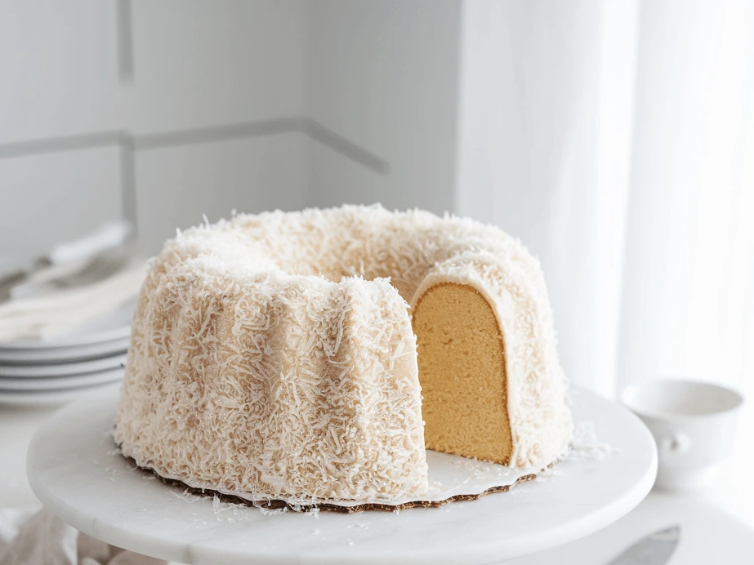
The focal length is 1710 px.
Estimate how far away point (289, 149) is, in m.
1.60
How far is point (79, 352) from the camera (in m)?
1.20
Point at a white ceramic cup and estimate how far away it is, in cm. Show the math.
Pixel: (687, 428)
Edge pixels: (663, 380), (711, 481)
Apparent size = √((711 − 663)² + (481 − 380)²) = 112 px
Physical size ≈ 7.1 cm
Depth = focal length × physical size / apparent size = 1710 × 7.1 / 112 = 108.4 cm
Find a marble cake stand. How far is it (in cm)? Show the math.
Pixel: (333, 550)
Edge pixels: (37, 495), (629, 510)
Apparent size = √((629 − 37)² + (510 − 495)²) = 592 px
Physical size ≈ 29.7 cm
Depth = focal length × physical size / apparent size = 1710 × 29.7 / 592 = 85.8 cm
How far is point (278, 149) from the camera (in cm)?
159.4
